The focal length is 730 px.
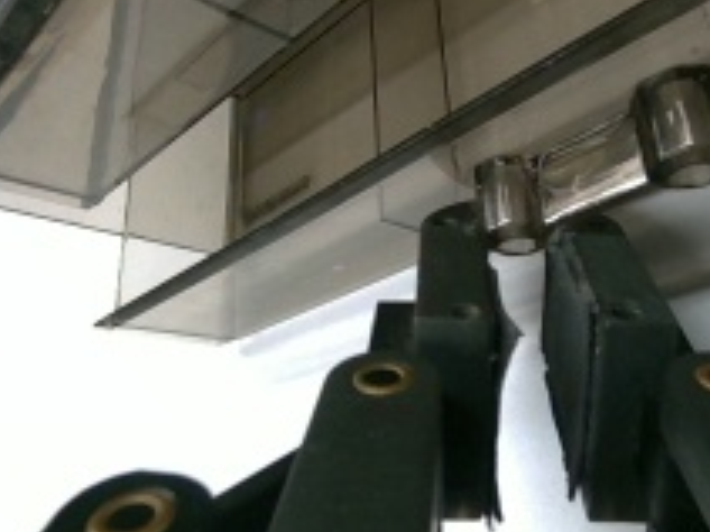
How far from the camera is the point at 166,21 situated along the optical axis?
0.107 metres

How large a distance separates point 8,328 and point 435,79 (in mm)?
264

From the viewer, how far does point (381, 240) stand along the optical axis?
0.400 feet

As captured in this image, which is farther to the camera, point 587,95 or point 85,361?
point 85,361

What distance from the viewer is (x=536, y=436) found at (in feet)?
0.317

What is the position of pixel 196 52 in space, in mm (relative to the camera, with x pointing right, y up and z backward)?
(-24, 33, -113)

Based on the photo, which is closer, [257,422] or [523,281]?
[523,281]

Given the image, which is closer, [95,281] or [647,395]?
[647,395]

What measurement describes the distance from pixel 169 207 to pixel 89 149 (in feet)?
0.118

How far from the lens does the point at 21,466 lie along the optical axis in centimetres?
28.6

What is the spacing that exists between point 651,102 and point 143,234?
0.409 ft

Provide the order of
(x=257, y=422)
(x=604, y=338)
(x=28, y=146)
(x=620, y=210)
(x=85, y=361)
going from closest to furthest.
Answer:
(x=604, y=338)
(x=620, y=210)
(x=28, y=146)
(x=257, y=422)
(x=85, y=361)

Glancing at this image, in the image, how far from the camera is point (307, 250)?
0.425ft

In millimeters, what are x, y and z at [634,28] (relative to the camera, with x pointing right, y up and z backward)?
(30, 25, -73)

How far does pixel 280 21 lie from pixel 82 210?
78 millimetres

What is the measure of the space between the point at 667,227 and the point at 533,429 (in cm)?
3.2

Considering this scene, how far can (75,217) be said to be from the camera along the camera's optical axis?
16.8 centimetres

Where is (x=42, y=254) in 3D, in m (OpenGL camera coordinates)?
(-0.127, 0.006, -0.319)

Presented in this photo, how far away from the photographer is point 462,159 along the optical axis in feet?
0.315

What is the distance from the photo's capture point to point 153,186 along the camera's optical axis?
6.93 inches

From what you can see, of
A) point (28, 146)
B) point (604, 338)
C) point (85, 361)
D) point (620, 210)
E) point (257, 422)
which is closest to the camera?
point (604, 338)

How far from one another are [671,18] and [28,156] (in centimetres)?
11.8

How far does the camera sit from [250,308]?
16.2 cm
